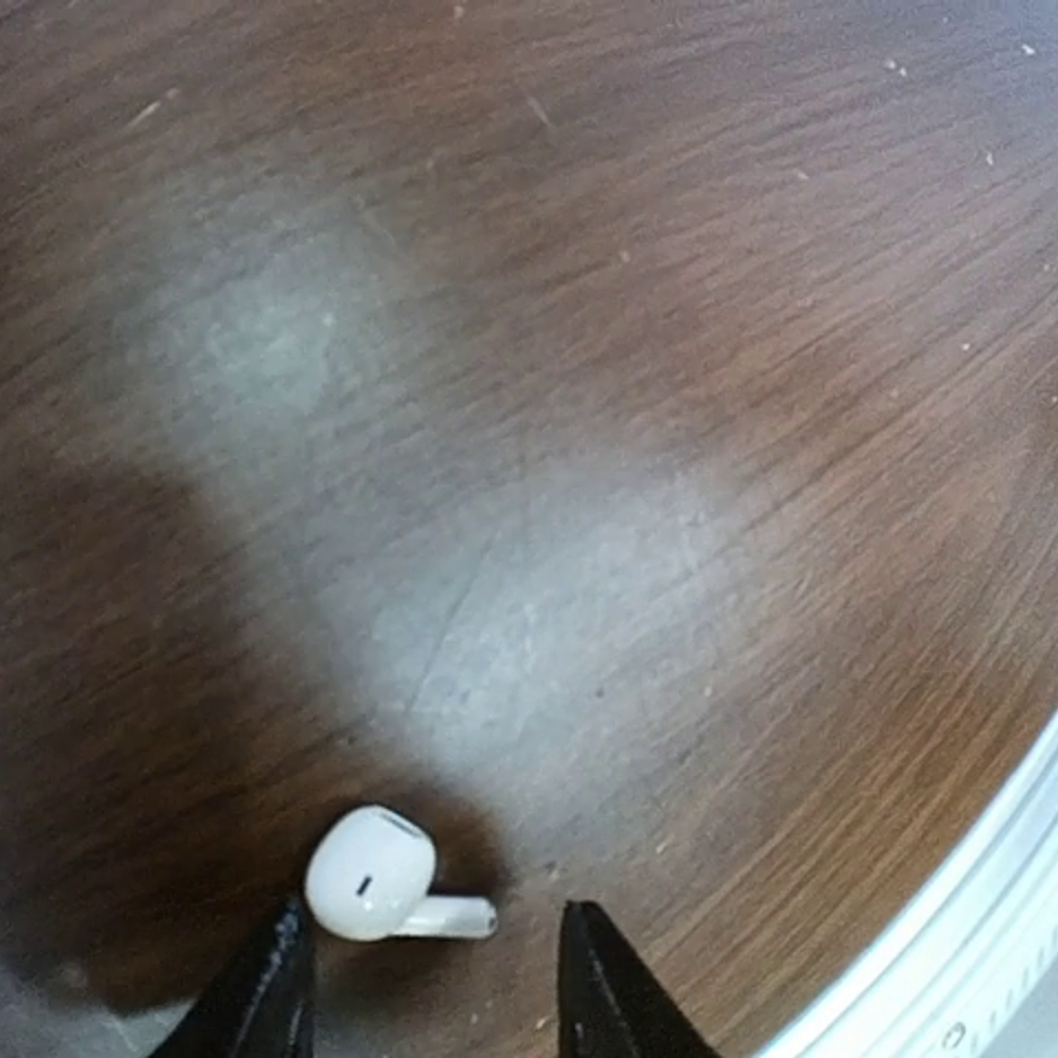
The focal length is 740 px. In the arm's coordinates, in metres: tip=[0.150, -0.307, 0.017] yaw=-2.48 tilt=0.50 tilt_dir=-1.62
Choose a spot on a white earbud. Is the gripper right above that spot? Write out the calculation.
White earbud: at (373, 865)
Spot straight below the gripper: (421, 914)
Offset right in the image ~ -0.008 m
Offset up in the image ~ 0.010 m
Image right, in the arm's axes = (cos(yaw), sin(yaw)) = (cos(-2.48), sin(-2.48)) = (-0.789, -0.614)
Image up, in the arm's axes = (-sin(yaw), cos(yaw)) = (0.614, -0.789)
Move = offset right * image right + offset up * image up = -0.008 * (-0.789, -0.614) + 0.010 * (0.614, -0.789) = (0.012, -0.003) m
New position = tip + move = (0.150, -0.307) + (0.012, -0.003) = (0.162, -0.310) m
Length of the move = sqrt(0.012**2 + (-0.003)**2) = 0.012 m
Lined up (within 0.02 m)? 0.012 < 0.02, so yes
